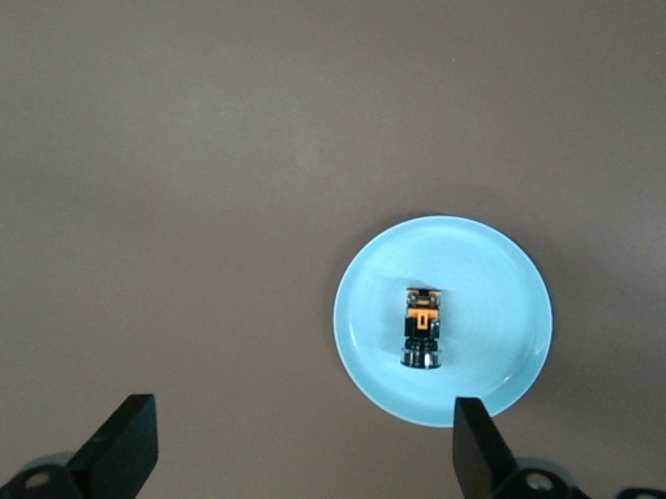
what is distance of the spot at (395, 460) to the camera
Roughly is fine. Say it as you would aloud.
=> Nineteen inches
What's the depth to the spot at (81, 12)? Roughly is fine. Say it as you would aloud.
=> Nineteen inches
Can you tell how far the spot at (3, 207) is from the camera? Roughly is fine. Say it as you would aloud.
=> Twenty inches
